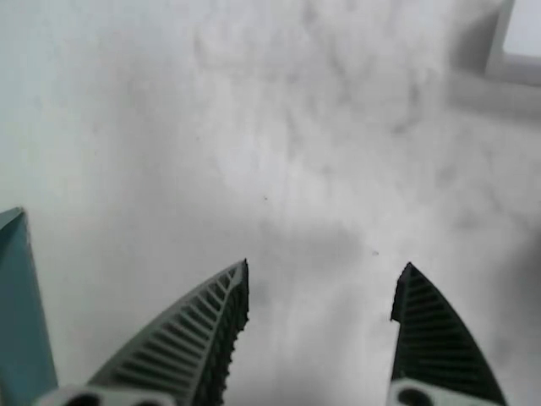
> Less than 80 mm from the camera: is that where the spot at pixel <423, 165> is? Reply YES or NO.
NO
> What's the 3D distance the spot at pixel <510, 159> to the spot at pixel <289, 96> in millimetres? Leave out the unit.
86
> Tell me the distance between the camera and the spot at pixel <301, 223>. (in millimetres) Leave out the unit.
156
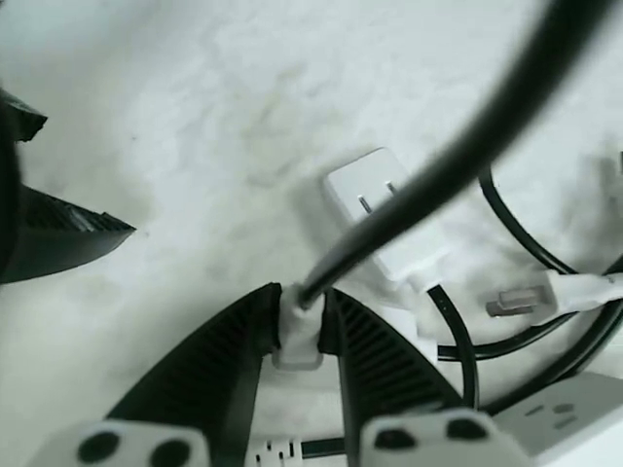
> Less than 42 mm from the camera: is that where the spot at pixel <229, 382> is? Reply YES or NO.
NO
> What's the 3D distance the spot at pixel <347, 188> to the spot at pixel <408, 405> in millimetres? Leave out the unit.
93
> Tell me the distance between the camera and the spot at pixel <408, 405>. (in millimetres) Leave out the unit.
84
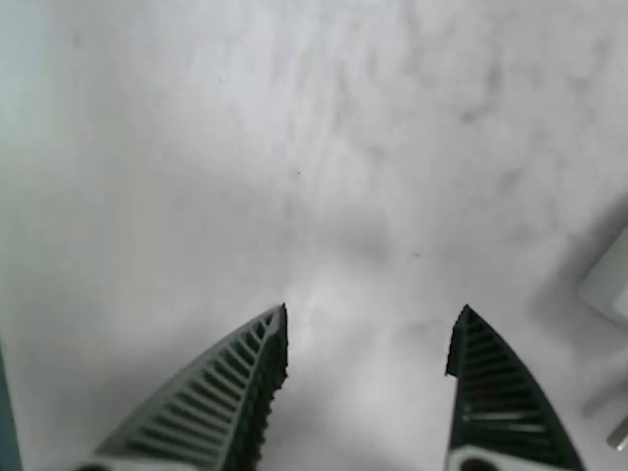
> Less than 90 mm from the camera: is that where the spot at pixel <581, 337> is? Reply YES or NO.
NO
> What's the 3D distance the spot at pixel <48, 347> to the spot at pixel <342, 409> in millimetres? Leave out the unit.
116
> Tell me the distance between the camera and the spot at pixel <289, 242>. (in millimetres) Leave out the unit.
160
